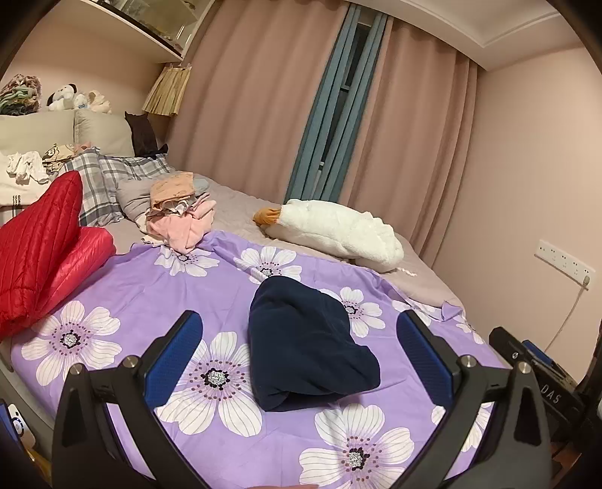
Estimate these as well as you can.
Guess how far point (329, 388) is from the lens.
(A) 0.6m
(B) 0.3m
(B) 0.3m

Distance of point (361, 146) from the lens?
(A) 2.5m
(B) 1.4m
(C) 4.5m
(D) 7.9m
(B) 1.4m

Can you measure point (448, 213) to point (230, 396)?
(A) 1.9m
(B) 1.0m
(A) 1.9m

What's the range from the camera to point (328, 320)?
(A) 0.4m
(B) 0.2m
(A) 0.4m

